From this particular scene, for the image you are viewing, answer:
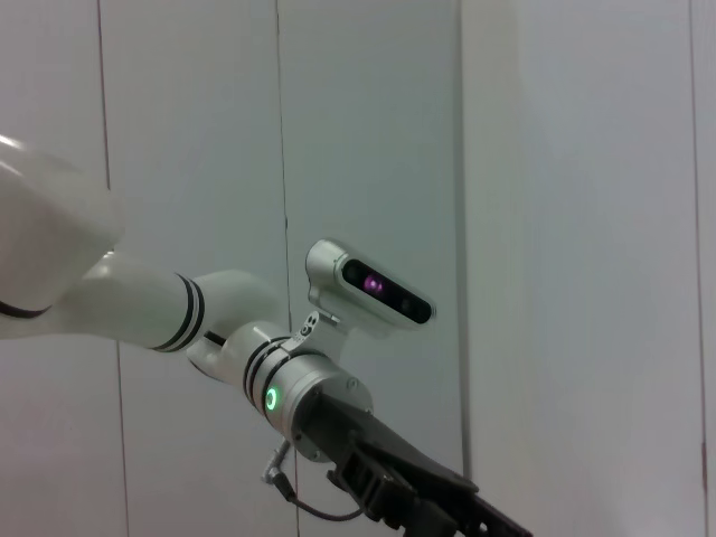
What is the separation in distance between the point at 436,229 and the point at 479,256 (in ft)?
0.339

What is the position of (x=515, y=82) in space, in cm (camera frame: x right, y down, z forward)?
(20.4, -25.6, 93.0)

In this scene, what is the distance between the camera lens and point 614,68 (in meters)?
0.685

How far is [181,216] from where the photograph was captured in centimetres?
113.5

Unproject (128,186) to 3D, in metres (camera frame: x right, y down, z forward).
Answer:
(-0.393, -0.138, 1.127)

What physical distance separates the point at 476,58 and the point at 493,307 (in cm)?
39.3

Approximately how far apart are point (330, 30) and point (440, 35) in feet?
0.605

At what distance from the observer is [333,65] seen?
113.8cm

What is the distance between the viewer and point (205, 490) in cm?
117.5

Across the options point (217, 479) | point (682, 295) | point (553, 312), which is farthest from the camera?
point (217, 479)

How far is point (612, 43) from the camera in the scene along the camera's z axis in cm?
68.6

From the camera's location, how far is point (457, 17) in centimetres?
114.7

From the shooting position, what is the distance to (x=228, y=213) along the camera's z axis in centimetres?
114.0

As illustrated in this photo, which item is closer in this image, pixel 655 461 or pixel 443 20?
pixel 655 461

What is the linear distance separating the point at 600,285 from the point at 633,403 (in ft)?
0.423

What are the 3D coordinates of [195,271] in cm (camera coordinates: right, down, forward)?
(-28.7, 0.3, 114.2)

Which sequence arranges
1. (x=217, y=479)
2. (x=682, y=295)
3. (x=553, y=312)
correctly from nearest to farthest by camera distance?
(x=682, y=295)
(x=553, y=312)
(x=217, y=479)

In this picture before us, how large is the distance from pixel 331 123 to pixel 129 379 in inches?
21.71

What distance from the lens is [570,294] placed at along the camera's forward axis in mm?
809

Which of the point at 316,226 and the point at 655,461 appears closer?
the point at 655,461

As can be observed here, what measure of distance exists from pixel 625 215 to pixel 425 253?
520mm

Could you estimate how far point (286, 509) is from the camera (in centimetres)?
118.3
